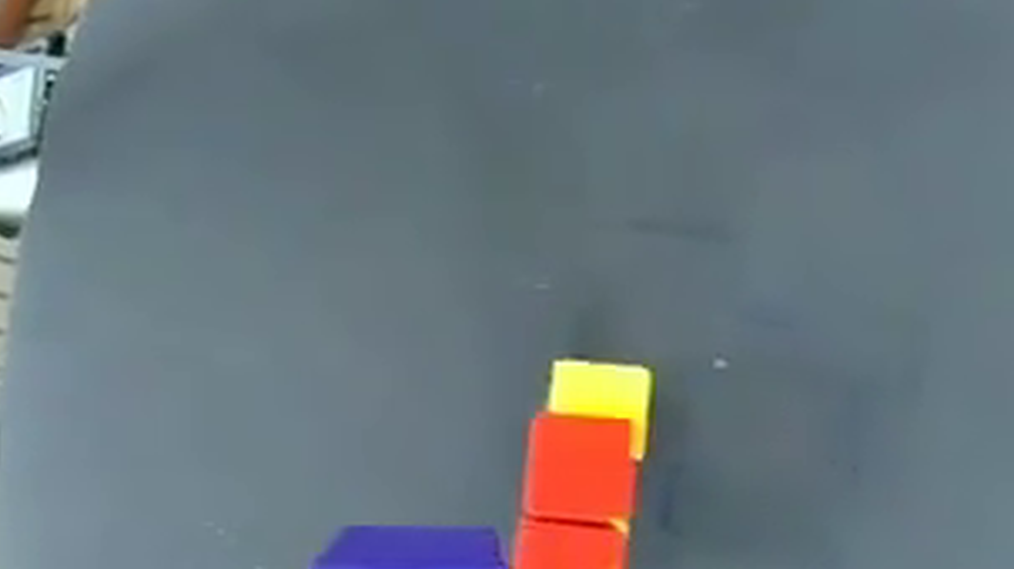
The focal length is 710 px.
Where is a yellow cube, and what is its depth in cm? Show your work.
Pixel: (583, 383)
Edges: (550, 400), (647, 412)
Apparent size = sqrt((647 - 550)^2 + (412 - 400)^2) = 98 px
Real size: about 3.2 cm
Depth = focal length * real size / apparent size = 710 * 3.2 / 98 = 23.2 cm
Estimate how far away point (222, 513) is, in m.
0.341
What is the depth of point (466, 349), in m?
0.326
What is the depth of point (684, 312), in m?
0.309
